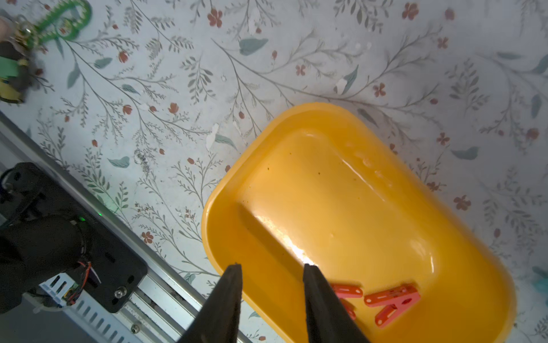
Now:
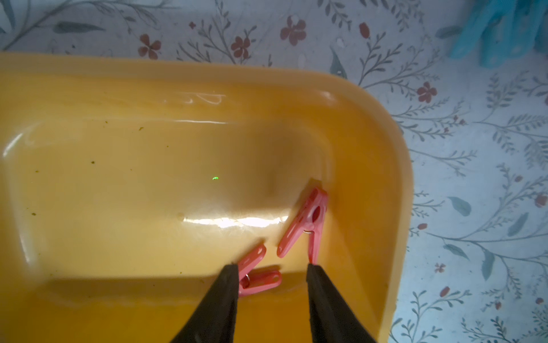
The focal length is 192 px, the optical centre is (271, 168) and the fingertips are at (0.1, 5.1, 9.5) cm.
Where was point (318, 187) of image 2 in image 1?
[416, 288]
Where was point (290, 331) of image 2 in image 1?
out of view
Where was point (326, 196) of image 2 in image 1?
[419, 297]
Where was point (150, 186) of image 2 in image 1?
[333, 207]
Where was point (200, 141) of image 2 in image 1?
[375, 210]
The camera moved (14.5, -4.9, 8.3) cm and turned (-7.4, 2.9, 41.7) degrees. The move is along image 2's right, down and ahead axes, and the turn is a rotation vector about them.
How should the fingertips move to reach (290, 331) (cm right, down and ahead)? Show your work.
Match in image 1: out of view, so can't triangulate
Estimated depth ~ 14.2 cm
Right of the camera ~ 1.4 cm
Down from the camera ~ 11.3 cm
From the fingertips = (right, down, depth) - fingertips = (1.4, 11.3, 14.2) - (0.1, 5.1, 9.5) = (1.3, 6.2, 4.7) cm
Would closing now pinch that exact spot? no
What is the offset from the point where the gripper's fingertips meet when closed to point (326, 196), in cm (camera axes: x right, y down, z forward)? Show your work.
Match in image 1: (419, 297)
Lens distortion: small
Without the rotation = (419, 297) rotated by (7.4, -2.9, -41.7) degrees = (435, 147)
Shift in x = 435 - 326 = 109 px
Pixels from centre = 435 - 271 = 164 px
Depth = (focal length * move right - pixels from centre * move ahead) / shift = (192 * 14.5 - 164 * 8.3) / 109 = (2784 - 1361.2) / 109 = 1422.8 / 109 = 13.1 cm
Right of the camera = (x - centre x) * depth / focal length = (326 - 271) * 13.1 / 192 = 3.8 cm
Down from the camera = (y - centre y) * depth / focal length = (196 - 168) * 13.1 / 192 = 1.9 cm
From the fingertips = (right, down, depth) - fingertips = (3.8, 1.9, 13.1) - (0.1, 5.1, 9.5) = (3.7, -3.2, 3.6) cm
Would closing now pinch that exact spot? no
